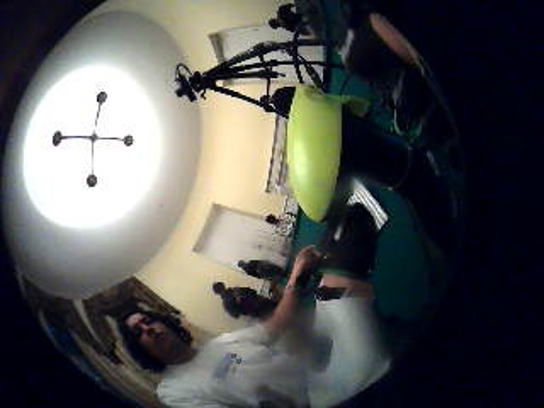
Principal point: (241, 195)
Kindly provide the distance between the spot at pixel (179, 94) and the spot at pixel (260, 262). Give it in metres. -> 3.000 metres
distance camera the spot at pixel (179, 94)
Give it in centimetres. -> 46.1 centimetres
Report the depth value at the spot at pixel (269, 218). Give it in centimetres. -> 262.0 centimetres
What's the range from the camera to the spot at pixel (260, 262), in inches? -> 104.3 inches
